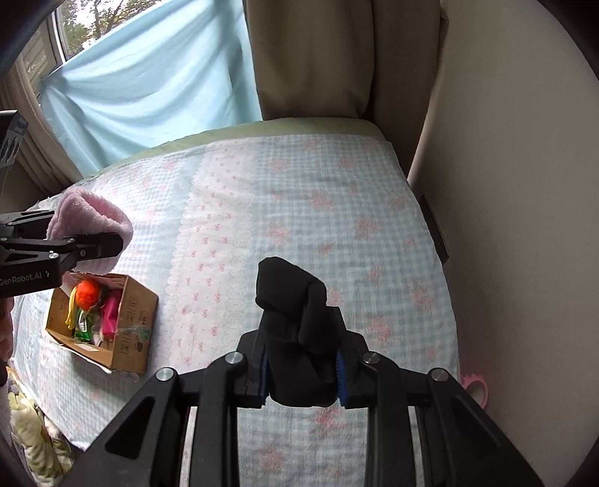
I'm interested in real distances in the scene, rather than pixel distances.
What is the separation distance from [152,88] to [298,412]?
120.2 centimetres

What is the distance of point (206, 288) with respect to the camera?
404 mm

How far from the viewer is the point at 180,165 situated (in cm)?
59.2

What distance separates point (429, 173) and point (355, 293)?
1.770ft

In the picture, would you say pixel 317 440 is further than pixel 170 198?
No

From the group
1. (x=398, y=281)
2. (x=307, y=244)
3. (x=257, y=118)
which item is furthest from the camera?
(x=257, y=118)

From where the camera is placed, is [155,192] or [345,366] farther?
[155,192]

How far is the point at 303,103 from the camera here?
2.098 feet

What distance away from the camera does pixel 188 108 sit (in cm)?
77.0

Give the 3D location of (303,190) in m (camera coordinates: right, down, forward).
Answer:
(0.005, -0.145, 0.489)

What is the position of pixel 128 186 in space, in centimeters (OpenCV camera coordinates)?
(-58.5, -23.9, 59.1)

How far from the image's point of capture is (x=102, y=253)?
122 mm

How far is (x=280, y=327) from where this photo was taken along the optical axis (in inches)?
3.85

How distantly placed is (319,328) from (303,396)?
0.033 metres

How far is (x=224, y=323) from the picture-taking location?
0.370m

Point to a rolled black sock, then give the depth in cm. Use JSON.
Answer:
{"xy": [296, 326], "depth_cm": 9.8}

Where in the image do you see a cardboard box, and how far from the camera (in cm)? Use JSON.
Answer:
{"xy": [129, 322], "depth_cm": 30.6}

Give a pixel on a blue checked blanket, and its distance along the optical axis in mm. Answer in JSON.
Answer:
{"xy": [318, 195], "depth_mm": 480}

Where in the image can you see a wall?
(524, 187)

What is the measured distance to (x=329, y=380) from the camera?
9.0 cm

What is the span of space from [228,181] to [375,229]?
362mm
